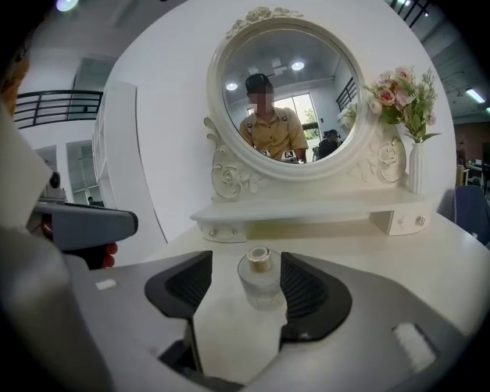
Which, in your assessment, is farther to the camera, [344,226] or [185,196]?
[185,196]

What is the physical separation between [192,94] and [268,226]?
1.923 ft

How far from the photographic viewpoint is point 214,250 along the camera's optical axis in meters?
0.317

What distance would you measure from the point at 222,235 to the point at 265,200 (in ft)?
0.565

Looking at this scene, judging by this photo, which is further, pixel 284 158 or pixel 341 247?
pixel 284 158

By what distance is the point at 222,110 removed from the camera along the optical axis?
33.4 cm

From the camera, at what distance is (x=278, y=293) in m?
0.134

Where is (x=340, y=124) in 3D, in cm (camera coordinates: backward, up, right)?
(-25.0, 20.6, 27.3)

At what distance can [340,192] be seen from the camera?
0.931ft

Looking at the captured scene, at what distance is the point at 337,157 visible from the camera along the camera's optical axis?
0.265m

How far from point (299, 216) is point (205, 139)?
1.322ft

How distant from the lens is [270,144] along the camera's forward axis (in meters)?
0.334

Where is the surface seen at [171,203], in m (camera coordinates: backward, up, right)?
(-0.619, -0.044, -0.426)

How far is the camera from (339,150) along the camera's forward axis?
26.4cm

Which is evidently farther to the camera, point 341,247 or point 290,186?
point 290,186

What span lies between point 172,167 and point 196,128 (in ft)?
0.802

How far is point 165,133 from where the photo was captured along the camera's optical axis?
488 millimetres
